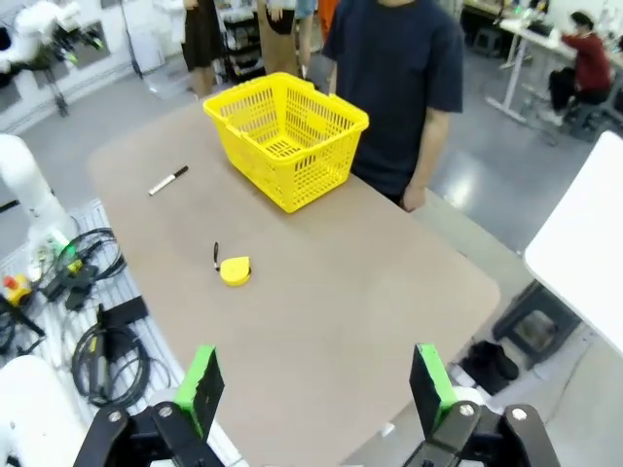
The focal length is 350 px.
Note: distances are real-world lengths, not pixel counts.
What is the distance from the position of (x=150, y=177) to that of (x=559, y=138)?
11.403 ft

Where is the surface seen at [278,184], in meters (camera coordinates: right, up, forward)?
(-0.070, 0.120, 0.741)

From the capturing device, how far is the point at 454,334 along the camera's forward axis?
61.4cm

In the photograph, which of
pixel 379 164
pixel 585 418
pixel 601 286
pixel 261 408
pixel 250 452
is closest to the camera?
pixel 250 452

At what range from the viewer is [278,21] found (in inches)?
74.60

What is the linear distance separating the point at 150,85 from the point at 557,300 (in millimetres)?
3920

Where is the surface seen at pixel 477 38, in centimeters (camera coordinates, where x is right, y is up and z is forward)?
(227.1, 277.3, 390.0)

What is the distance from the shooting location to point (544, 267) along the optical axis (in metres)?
0.718

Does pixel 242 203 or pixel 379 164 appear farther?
pixel 379 164

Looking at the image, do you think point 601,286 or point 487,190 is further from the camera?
point 487,190

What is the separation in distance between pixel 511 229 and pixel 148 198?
2.068m

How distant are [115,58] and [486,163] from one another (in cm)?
425.8

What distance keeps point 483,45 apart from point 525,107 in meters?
1.543

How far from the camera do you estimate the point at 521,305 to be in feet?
4.454

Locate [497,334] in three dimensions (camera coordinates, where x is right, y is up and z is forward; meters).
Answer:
(0.894, -0.449, 1.492)

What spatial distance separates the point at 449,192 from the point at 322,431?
204.6cm

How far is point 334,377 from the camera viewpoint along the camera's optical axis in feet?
1.879

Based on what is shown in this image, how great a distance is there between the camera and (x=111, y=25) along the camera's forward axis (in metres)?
3.168

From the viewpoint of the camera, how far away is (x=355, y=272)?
28.01 inches

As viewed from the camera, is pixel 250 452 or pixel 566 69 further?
pixel 566 69

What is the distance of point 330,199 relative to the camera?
33.34 inches

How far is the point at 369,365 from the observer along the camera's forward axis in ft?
1.920

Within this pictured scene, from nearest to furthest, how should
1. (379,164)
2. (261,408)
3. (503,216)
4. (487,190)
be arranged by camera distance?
(261,408), (379,164), (503,216), (487,190)
